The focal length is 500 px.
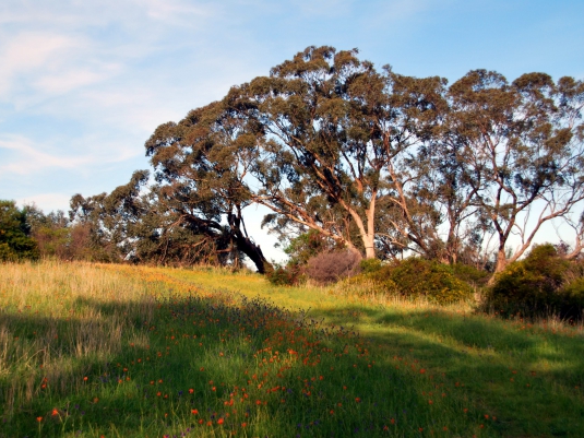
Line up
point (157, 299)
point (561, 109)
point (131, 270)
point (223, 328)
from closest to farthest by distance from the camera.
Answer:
point (223, 328) → point (157, 299) → point (131, 270) → point (561, 109)

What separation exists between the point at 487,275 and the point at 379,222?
43.5 feet

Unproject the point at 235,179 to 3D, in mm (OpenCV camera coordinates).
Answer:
(-3471, -2402, 30628)

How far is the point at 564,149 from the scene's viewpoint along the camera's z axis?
29.1 metres

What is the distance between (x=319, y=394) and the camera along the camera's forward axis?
5.38 metres

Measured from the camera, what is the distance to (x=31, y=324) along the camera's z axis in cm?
741

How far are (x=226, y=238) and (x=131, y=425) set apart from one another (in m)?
30.9

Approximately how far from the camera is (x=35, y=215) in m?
59.0

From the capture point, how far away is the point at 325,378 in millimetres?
5985

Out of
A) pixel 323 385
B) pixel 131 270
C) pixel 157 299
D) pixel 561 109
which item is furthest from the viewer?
pixel 561 109

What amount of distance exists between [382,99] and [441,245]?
980cm

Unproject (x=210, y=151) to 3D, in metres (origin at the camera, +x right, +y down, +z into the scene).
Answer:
(-5.04, -4.17, 30.83)

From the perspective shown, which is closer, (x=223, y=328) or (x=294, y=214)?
(x=223, y=328)

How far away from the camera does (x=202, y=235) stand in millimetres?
33706

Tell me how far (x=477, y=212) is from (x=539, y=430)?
28296 millimetres

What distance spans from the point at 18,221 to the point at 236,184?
489 inches

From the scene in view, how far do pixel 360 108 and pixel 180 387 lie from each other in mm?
28211

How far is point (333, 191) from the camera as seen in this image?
32.8 m

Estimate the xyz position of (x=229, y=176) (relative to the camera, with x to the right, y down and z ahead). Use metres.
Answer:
(-3.70, -2.53, 29.81)

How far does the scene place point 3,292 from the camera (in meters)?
9.83

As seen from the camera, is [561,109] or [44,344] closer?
[44,344]

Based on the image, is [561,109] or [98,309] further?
[561,109]

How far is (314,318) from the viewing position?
12.2 metres
